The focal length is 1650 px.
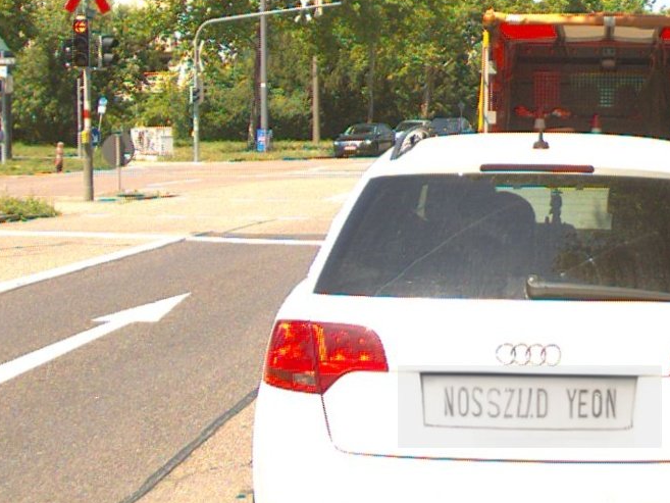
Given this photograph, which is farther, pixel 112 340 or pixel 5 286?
pixel 5 286

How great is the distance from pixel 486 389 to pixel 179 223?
19.9m

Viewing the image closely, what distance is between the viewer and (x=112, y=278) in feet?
52.6

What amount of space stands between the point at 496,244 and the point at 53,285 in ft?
31.9

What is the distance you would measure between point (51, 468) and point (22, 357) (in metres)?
3.52

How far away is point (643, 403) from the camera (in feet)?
14.2

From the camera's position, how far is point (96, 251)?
19145mm

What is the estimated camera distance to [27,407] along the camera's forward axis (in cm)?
890

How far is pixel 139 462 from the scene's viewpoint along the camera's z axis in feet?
24.6

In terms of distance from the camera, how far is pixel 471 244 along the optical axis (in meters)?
6.25

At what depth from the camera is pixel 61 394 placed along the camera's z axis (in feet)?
30.9

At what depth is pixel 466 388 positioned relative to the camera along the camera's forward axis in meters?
4.54

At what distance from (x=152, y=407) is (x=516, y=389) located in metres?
4.63

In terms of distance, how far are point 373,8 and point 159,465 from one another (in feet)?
239

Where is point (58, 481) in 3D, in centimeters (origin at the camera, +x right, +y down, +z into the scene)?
(-112, 90, 713)

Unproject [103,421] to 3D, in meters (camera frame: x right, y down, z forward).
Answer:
(-1.14, 0.80, 8.55)

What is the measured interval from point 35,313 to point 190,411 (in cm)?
484

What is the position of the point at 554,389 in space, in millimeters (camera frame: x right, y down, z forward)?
(592, 358, 4467)

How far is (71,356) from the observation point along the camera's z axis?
10.8 m
